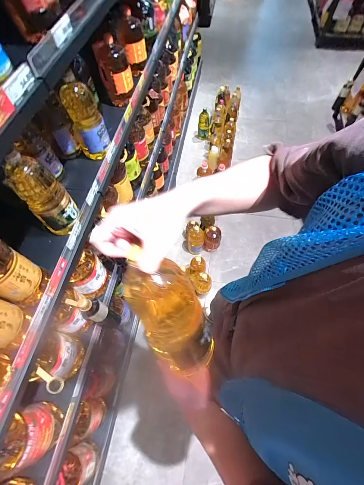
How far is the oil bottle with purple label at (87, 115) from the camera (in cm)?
82.5
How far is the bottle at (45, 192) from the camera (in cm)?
66.2
